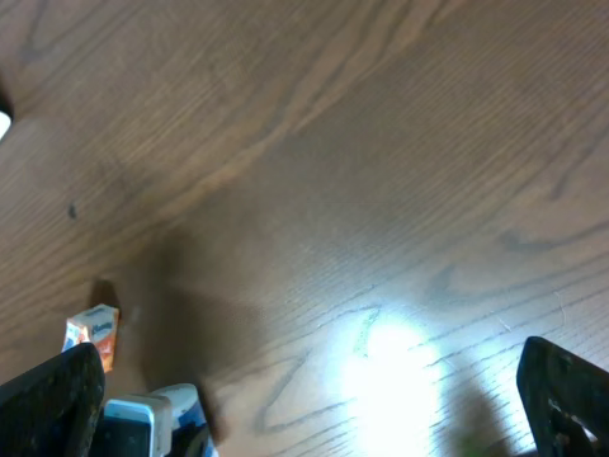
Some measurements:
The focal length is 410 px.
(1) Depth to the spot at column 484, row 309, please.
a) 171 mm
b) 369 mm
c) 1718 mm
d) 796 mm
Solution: b
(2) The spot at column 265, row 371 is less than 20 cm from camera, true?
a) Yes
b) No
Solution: b
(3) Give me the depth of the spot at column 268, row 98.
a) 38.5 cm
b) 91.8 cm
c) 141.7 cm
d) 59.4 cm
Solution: a
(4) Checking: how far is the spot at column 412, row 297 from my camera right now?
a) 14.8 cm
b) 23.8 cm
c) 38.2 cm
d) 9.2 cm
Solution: c
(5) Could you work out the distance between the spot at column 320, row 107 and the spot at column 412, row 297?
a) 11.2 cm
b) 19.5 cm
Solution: b
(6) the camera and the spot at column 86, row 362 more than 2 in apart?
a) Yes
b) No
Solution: a
